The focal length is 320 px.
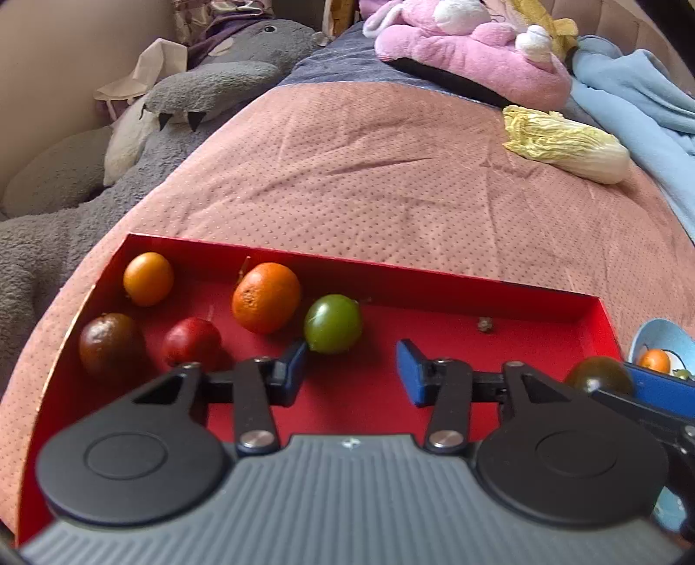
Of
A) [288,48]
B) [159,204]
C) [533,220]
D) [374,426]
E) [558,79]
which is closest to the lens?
[374,426]

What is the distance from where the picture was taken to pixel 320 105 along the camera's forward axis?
352 millimetres

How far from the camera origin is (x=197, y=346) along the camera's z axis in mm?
142

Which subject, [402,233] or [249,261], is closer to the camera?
[249,261]

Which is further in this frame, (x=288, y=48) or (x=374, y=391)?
(x=288, y=48)

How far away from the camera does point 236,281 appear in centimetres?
19.2

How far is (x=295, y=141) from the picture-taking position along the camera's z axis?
0.30 m

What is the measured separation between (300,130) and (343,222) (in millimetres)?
134

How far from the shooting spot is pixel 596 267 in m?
0.26

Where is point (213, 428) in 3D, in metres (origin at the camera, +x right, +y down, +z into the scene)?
(-0.067, 0.077, 0.131)

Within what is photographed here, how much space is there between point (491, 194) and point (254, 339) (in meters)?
0.26

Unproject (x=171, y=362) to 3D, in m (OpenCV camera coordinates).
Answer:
(-0.092, 0.048, 0.140)

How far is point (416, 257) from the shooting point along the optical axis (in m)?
0.23

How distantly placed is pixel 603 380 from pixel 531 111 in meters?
0.42

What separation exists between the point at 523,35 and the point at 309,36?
89.9 centimetres

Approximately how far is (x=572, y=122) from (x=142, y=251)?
0.52 m

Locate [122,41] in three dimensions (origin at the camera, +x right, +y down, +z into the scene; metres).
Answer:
(-0.840, -0.821, 0.721)

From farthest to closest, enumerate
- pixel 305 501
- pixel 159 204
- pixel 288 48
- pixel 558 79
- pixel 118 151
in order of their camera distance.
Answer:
1. pixel 288 48
2. pixel 118 151
3. pixel 558 79
4. pixel 159 204
5. pixel 305 501

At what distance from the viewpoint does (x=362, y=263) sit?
0.18 metres

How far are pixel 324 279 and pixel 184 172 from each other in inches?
7.27

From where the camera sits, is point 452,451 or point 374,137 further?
point 374,137

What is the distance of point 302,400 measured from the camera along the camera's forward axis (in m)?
0.16

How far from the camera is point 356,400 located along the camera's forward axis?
0.531 feet
